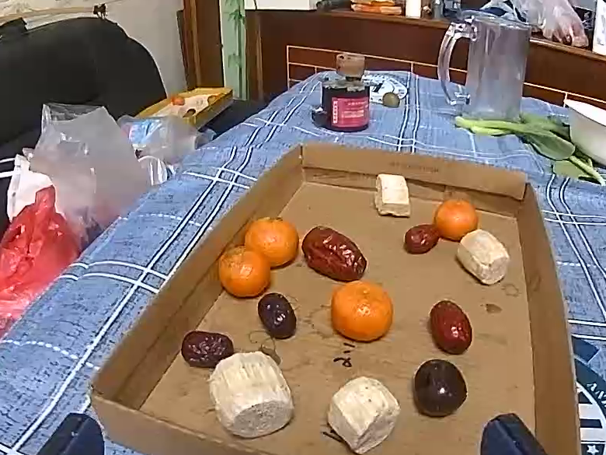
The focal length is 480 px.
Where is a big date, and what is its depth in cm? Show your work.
Pixel: (332, 253)
Endpoints: (303, 240), (364, 270)
Apparent span = √((364 - 303)² + (270 - 240)²) = 68 px
Real span ≈ 4.4 cm
Distance from the camera = focal length · real span / apparent span = 480 · 4.4 / 68 = 31.1 cm
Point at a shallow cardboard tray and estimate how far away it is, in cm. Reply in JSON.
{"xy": [552, 302], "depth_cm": 24.4}
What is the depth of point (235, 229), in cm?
31.6
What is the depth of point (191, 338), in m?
0.243
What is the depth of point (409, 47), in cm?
106.7
